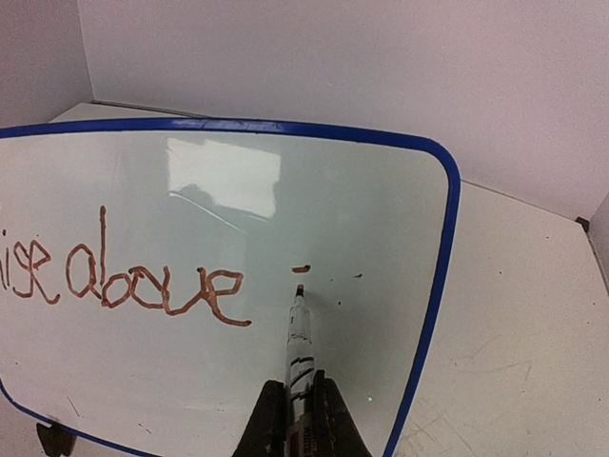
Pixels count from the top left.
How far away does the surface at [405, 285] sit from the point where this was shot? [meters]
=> 0.141
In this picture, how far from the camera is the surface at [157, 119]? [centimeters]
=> 12.9
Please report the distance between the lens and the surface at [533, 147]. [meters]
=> 0.429
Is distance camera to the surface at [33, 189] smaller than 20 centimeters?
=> yes
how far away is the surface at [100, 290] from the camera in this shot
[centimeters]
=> 14.7
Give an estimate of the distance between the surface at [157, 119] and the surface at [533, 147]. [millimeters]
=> 544
